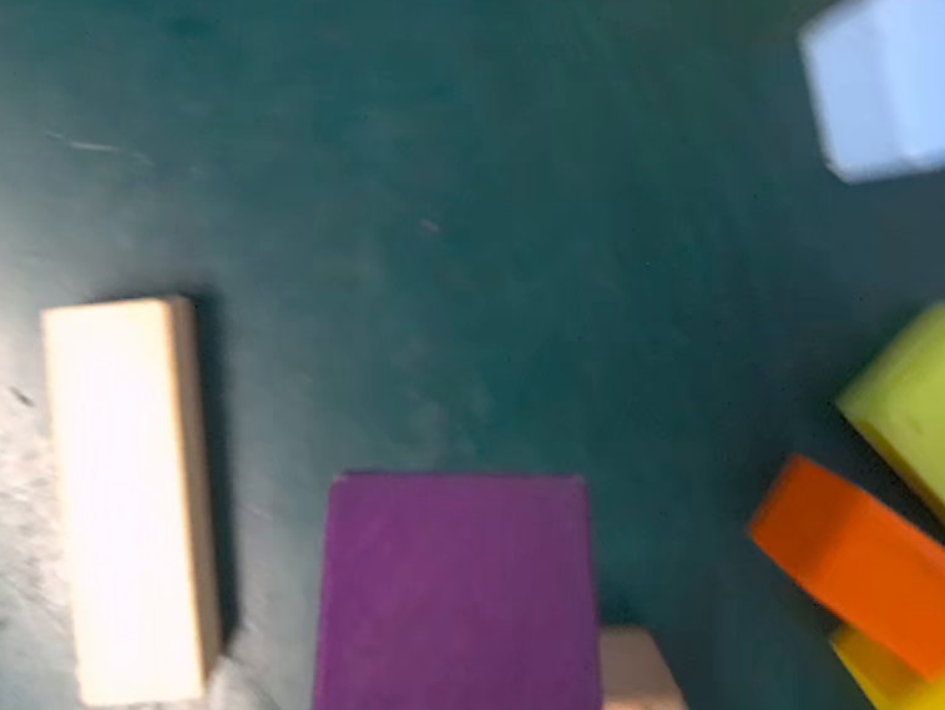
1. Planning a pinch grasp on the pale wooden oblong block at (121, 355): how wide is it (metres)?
0.029 m.
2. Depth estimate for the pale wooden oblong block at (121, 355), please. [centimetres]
16.5 cm.
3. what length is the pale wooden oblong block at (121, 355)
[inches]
2.9 in.
